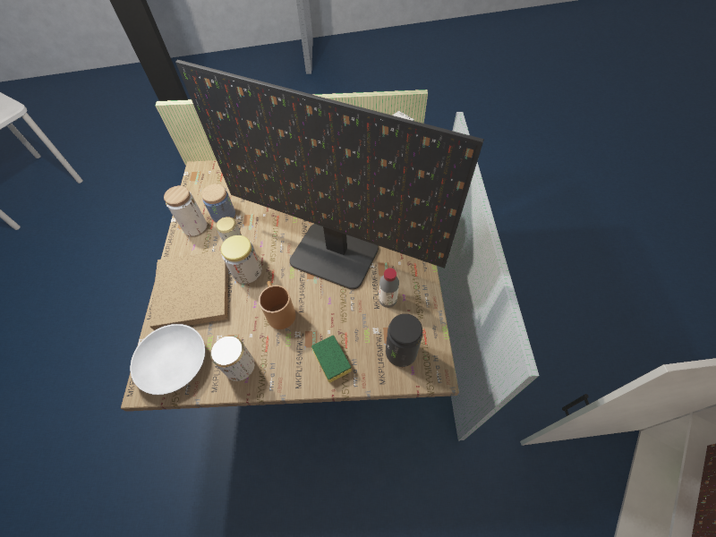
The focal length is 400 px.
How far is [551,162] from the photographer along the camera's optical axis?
220.5cm

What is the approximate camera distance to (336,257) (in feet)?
3.72

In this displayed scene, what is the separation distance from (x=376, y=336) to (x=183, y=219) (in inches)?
24.87

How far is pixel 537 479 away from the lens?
54.28 inches

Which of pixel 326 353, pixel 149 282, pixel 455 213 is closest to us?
pixel 455 213

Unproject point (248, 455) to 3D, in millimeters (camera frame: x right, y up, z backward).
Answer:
(-395, -672, -1438)

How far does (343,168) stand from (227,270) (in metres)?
0.49

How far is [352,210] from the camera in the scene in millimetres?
937

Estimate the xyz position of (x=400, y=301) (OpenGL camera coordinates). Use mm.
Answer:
(113, -87, -1065)

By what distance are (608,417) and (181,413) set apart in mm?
1438

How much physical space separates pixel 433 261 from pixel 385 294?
0.15m

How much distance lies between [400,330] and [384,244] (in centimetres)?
23.5

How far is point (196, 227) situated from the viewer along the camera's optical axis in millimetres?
1169

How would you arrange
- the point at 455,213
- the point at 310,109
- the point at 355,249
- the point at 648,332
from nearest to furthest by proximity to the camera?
the point at 310,109 → the point at 455,213 → the point at 355,249 → the point at 648,332

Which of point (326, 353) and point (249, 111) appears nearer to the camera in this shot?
point (249, 111)

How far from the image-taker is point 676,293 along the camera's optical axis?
69.09 inches

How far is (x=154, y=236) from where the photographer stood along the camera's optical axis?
1981mm

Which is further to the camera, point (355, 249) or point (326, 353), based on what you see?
point (355, 249)

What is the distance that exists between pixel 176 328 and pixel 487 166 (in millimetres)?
1819

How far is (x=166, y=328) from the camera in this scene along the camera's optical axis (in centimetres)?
99.8

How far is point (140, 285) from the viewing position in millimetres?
1832

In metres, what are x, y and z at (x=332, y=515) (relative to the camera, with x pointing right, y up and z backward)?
(-0.085, -0.824, -1.334)

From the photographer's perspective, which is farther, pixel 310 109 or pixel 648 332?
pixel 648 332
